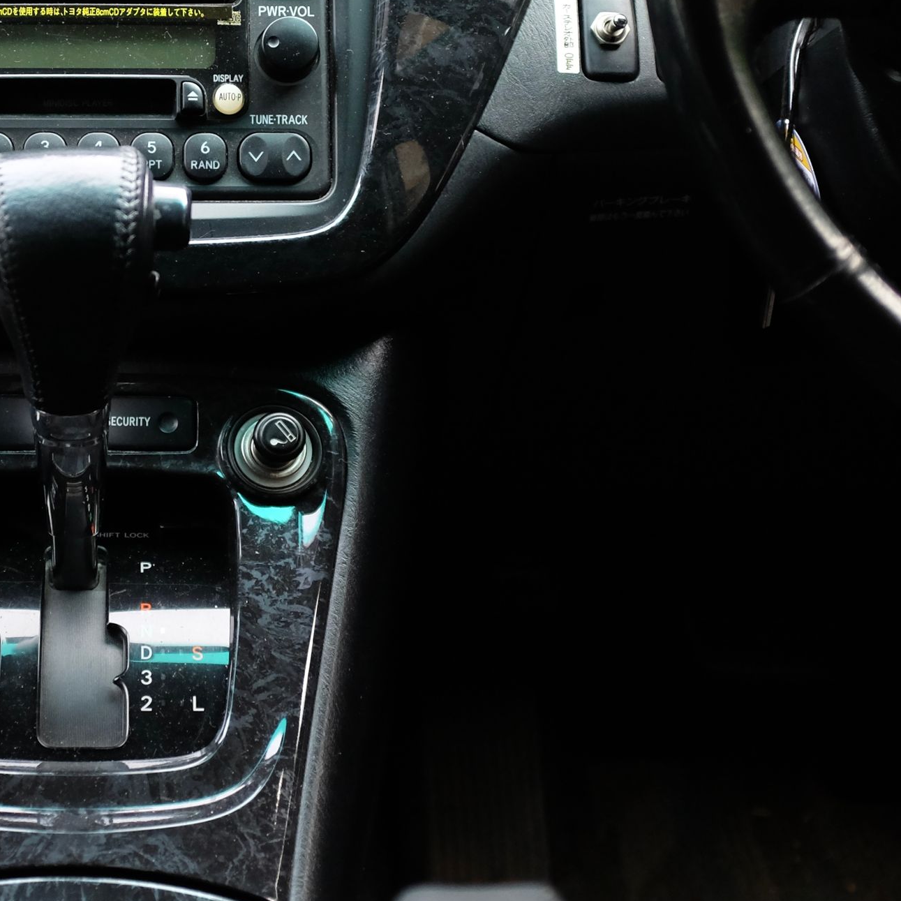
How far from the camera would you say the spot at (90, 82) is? About 781 millimeters
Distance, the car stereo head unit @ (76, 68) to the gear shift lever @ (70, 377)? About 161 millimeters
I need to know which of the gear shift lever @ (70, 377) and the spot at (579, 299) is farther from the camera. The spot at (579, 299)
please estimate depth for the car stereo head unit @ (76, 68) About 782 millimeters
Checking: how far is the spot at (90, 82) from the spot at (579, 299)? About 286 millimeters
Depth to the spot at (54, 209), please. About 636 millimeters
